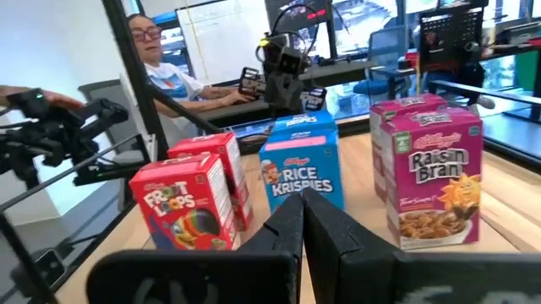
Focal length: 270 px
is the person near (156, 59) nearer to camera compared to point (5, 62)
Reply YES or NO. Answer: YES.
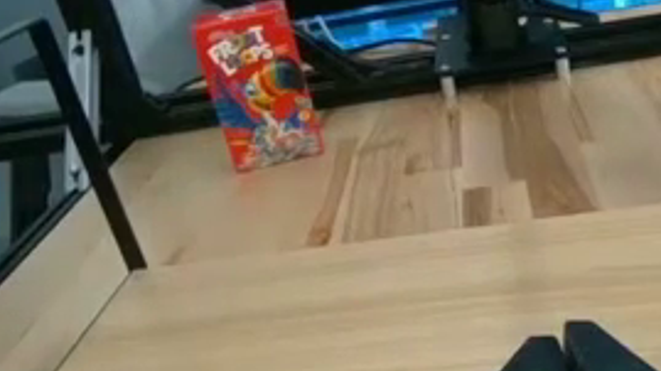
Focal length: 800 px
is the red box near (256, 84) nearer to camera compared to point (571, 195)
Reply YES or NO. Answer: NO.
